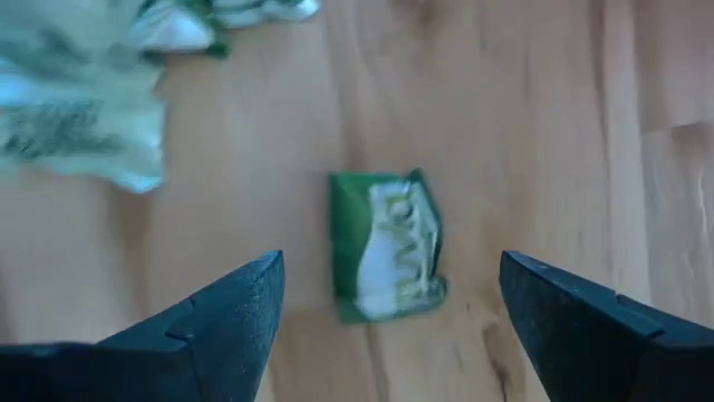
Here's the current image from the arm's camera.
Operator: Which way is the single green-and-white sachet from the fingertips, left or right, and how far (inches)?
Robot: 0.1 inches to the left
Operator: How far past the fingertips, in the pointing direction, is the single green-and-white sachet (inches)?
Robot: 0.3 inches
